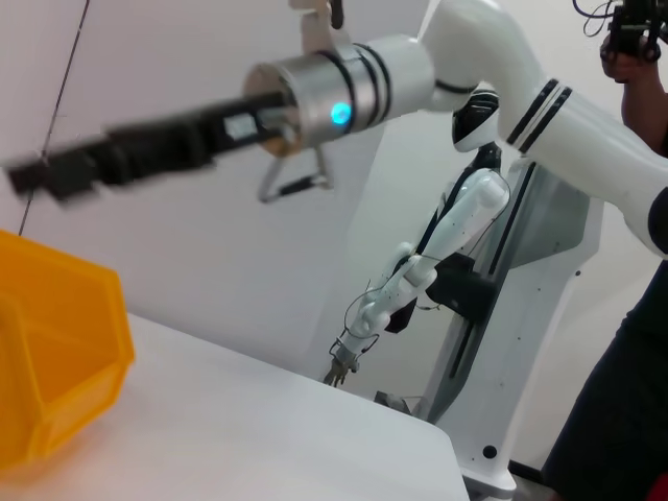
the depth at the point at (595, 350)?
~107.5 inches.
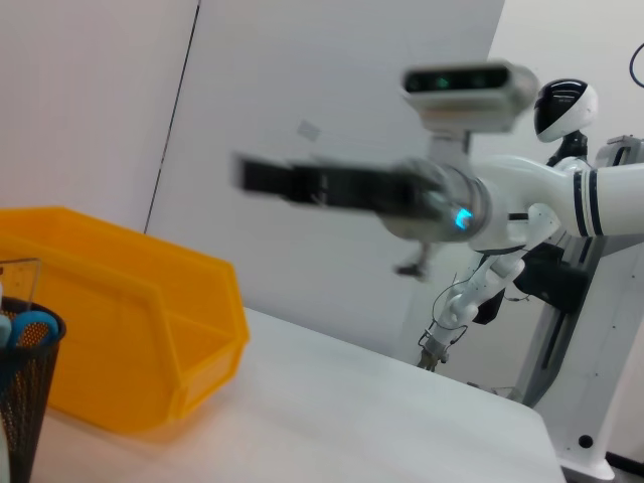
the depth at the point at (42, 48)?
~23.6 inches.
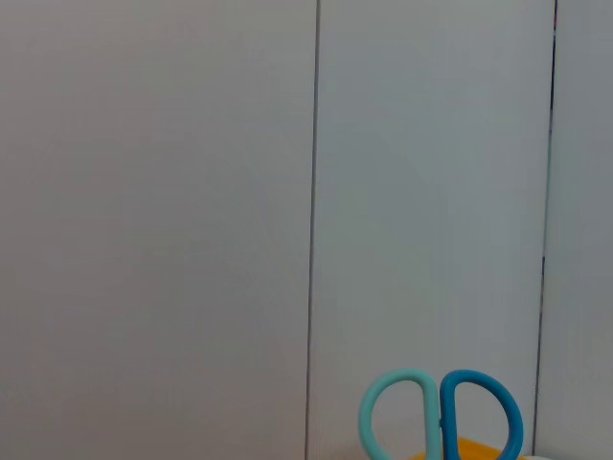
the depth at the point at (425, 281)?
~20.6 inches.
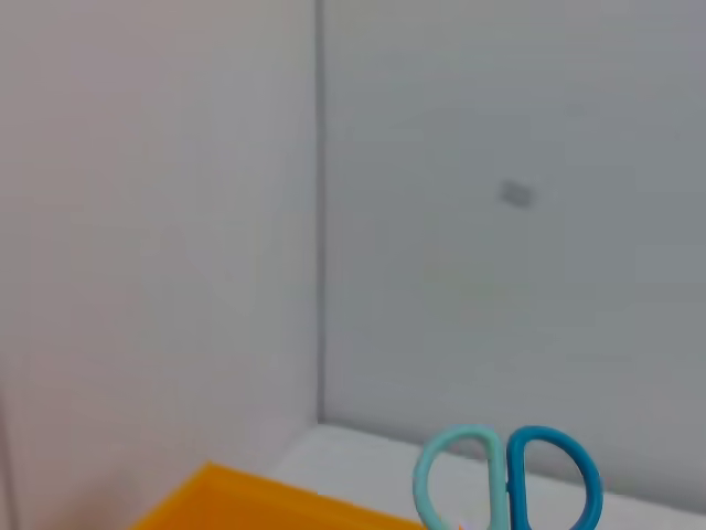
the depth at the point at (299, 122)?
~25.4 inches.
